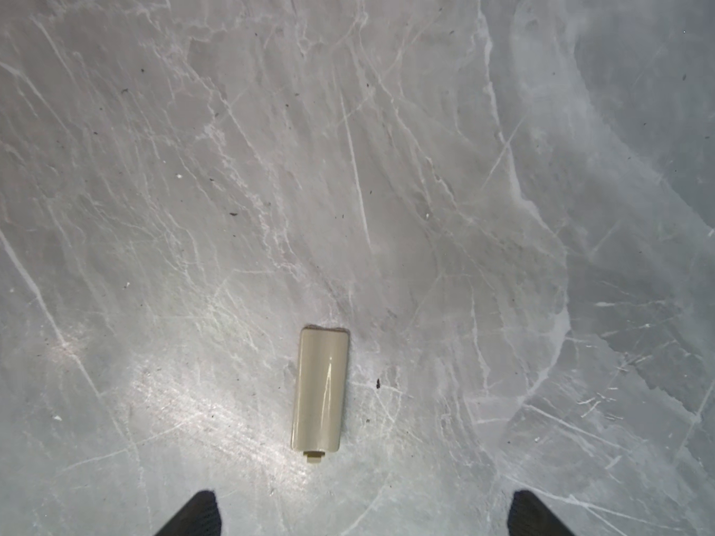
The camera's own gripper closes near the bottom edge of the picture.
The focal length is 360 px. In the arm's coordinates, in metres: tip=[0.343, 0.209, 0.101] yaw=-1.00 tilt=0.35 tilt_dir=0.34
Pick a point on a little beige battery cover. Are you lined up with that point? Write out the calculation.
Little beige battery cover: at (320, 392)
Going straight down, the gripper lands at: (351, 389)
Offset right in the image ≈ -0.015 m
Offset up in the image ≈ 0.000 m
Image right, in the arm's axes = (cos(yaw), sin(yaw)) = (cos(-1.00), sin(-1.00)) = (0.540, -0.841)
Image up, in the arm's axes = (-sin(yaw), cos(yaw)) = (0.841, 0.540)
Move = offset right × image right + offset up × image up = -0.015 × (0.540, -0.841) + 0.000 × (0.841, 0.540) = (-0.008, 0.013) m
Goal = tip + move = (0.343, 0.209) + (-0.008, 0.013) = (0.335, 0.222) m
Distance to move = √((-0.008)² + 0.013²) = 0.015 m
Lined up (within 0.02 m)? 0.015 < 0.02, so yes
